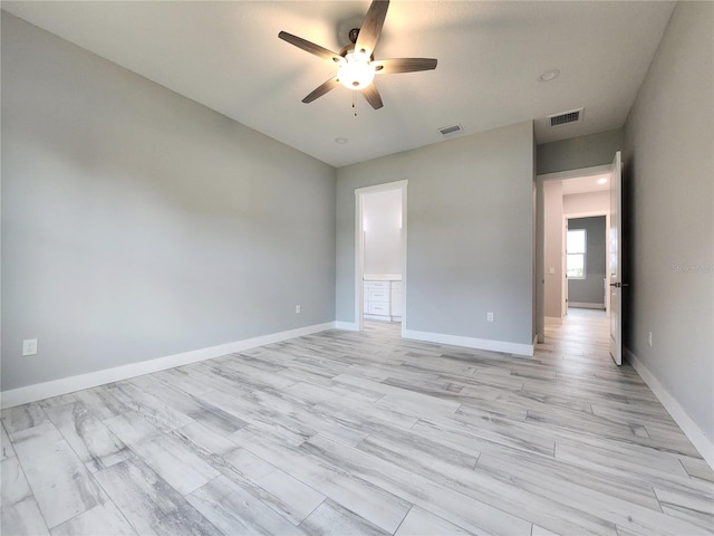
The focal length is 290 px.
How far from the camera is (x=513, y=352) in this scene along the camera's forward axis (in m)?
3.48

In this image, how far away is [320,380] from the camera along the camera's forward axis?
263cm

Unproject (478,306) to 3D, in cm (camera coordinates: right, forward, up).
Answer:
(156, 374, -50)

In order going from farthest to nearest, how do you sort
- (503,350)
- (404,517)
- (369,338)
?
(369,338) → (503,350) → (404,517)

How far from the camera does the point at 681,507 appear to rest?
1.21 m

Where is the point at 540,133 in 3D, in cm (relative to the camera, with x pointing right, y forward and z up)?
(237, 375, 174)

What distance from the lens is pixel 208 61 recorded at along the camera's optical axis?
2.50 meters

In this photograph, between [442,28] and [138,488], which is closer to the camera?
[138,488]

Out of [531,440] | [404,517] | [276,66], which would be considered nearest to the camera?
[404,517]

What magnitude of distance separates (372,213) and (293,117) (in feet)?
11.9

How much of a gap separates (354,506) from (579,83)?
148 inches

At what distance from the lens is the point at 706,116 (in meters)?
1.59

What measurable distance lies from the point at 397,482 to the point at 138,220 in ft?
9.65

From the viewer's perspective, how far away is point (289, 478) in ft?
4.52

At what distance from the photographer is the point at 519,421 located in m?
1.91

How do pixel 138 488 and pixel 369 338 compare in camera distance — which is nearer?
pixel 138 488

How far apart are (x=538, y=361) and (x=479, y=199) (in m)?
2.04

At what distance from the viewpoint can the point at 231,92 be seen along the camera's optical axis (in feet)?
9.59

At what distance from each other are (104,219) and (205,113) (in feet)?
5.11

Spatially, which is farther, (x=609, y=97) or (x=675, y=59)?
(x=609, y=97)

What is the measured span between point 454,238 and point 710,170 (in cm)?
246

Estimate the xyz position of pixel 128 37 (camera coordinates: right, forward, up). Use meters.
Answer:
(-1.77, 2.24, 1.78)

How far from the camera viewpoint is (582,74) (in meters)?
2.60
